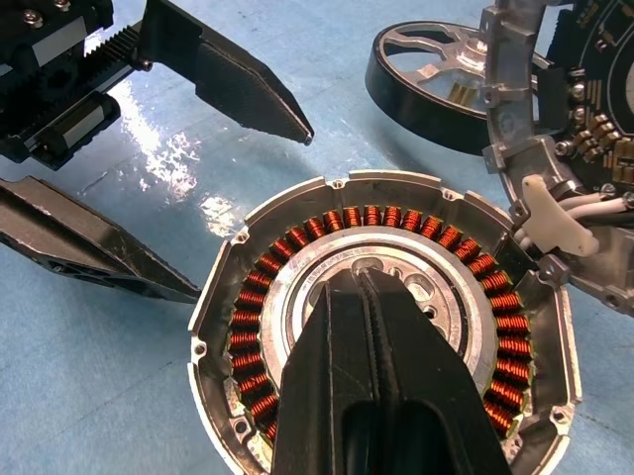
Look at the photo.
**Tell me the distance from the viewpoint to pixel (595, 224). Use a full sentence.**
The distance between the lens and pixel (595, 224) is 0.087 meters.

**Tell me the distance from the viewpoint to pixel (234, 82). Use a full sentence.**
The distance between the lens and pixel (234, 82) is 0.147 meters.

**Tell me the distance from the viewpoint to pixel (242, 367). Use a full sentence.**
The distance between the lens and pixel (242, 367) is 0.103 meters.

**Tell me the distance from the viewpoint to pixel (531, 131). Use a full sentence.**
The distance between the lens and pixel (531, 131) is 0.100 meters.

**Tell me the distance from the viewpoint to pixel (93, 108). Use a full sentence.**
The distance between the lens and pixel (93, 108) is 0.139 meters.

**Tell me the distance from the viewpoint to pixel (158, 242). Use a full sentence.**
The distance between the lens and pixel (158, 242) is 0.163 meters.

